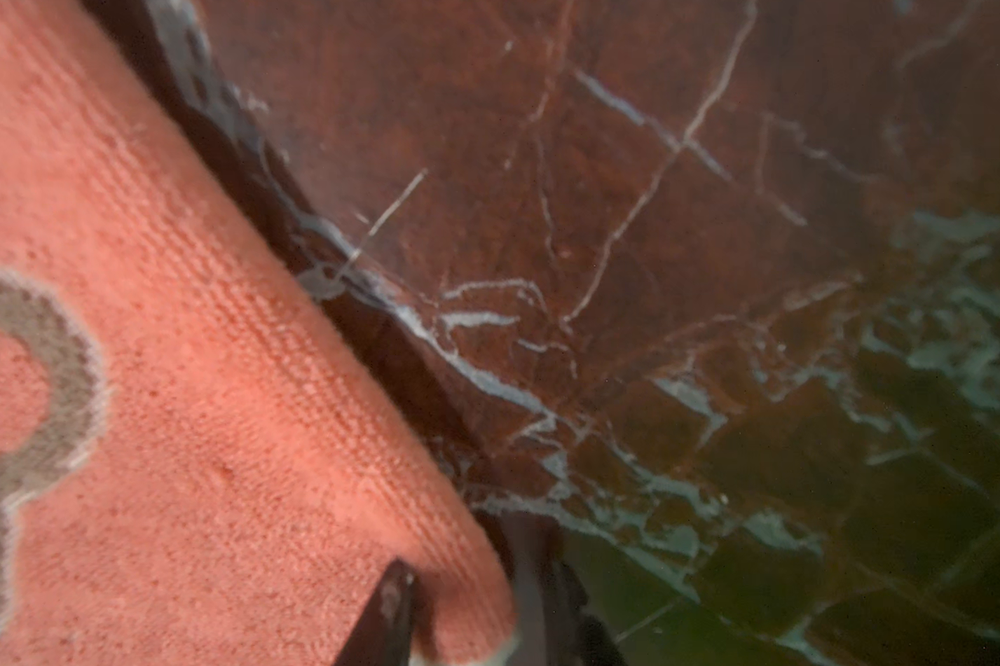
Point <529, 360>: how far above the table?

Its height is 0.0 centimeters.

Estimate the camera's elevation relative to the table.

It's 7.7 centimeters up.

